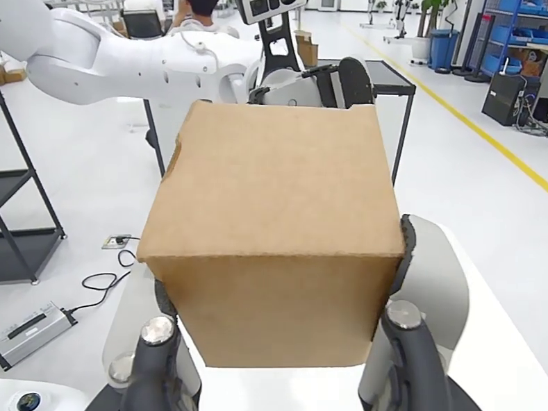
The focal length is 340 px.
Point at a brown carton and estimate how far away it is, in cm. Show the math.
Pixel: (270, 235)
Opposite edges: (142, 235), (403, 238)
Apparent span = sqrt((403 - 142)**2 + (238 - 235)**2) = 261 px
Actual span ~ 7.8 cm
Distance = focal length * actual span / apparent span = 340 * 7.8 / 261 = 10.2 cm
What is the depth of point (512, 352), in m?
0.504
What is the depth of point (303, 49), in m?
1.026
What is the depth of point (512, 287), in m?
1.506
